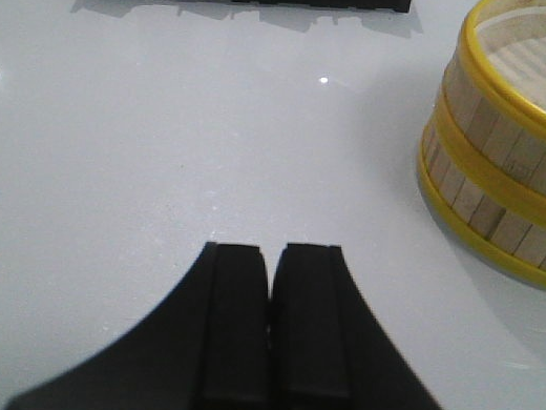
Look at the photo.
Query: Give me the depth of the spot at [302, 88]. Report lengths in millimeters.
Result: That's 515 mm.
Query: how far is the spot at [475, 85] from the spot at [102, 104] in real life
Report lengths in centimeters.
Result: It's about 32.8 cm.
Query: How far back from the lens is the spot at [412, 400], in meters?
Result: Roughly 0.076 m from the viewpoint.
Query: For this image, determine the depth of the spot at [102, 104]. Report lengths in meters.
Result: The camera is 0.482 m from the spot at [102, 104].
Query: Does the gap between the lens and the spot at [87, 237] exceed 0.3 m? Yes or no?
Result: Yes
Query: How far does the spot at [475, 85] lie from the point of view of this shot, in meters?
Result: Somewhere near 0.339 m.
